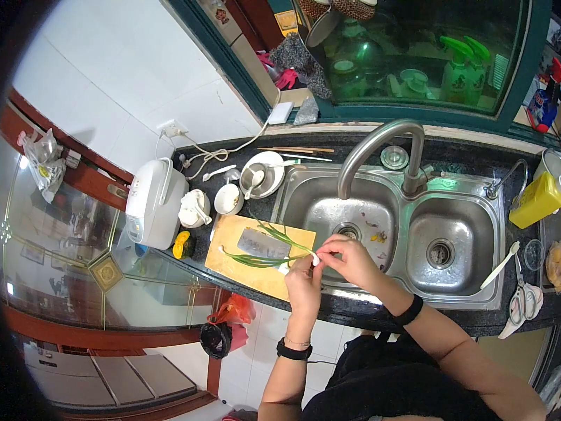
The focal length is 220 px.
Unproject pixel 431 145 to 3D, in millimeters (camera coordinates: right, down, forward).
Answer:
(433, -193, 495)

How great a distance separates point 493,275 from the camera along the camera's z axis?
1.105ft

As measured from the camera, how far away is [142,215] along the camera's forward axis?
0.69 meters

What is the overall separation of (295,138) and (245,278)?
18.79 inches

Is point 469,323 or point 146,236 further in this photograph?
point 146,236

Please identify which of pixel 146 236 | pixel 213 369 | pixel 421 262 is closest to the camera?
pixel 421 262

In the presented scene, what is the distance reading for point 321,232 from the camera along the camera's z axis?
30.30 inches

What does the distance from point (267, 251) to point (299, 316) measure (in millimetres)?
293

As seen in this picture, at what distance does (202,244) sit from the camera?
0.77 metres

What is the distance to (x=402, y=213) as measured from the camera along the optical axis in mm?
527

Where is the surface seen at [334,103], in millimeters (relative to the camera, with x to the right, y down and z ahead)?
(145, -306, 543)

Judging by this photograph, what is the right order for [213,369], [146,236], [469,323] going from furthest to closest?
1. [213,369]
2. [146,236]
3. [469,323]

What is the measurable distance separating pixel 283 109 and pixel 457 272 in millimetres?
804

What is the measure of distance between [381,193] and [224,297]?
1293 mm

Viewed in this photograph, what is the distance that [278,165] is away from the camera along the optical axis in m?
0.69

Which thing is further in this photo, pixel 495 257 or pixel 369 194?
pixel 369 194

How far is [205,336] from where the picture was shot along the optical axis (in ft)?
3.93

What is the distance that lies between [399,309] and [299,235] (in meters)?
0.35

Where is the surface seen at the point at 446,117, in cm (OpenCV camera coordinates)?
(43.5, -25.8, 41.0)

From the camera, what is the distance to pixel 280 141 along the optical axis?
2.386ft

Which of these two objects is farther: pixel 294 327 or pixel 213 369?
pixel 213 369

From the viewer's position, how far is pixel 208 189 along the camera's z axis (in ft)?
2.82

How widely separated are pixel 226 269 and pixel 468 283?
2.639 ft
